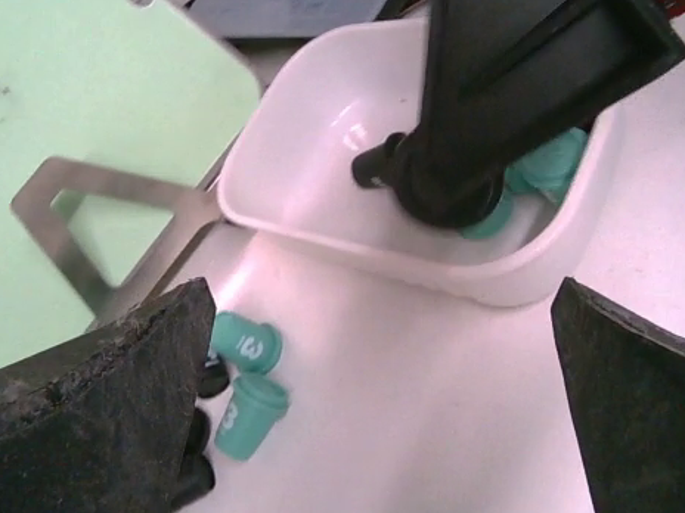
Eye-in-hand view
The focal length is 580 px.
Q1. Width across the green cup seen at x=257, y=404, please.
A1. 2.7 cm.

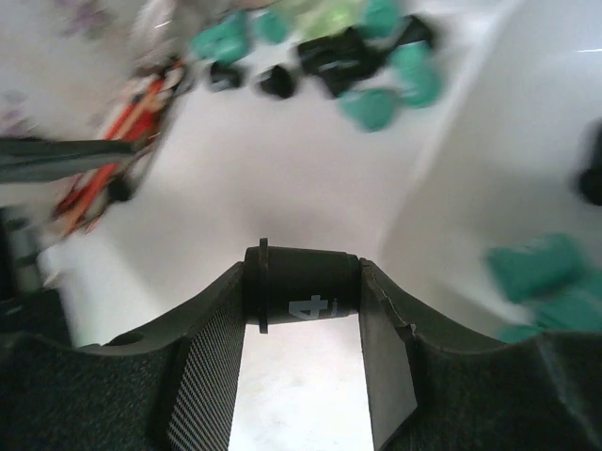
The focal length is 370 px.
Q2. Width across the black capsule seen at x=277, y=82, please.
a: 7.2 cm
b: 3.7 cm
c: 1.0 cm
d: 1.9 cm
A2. b

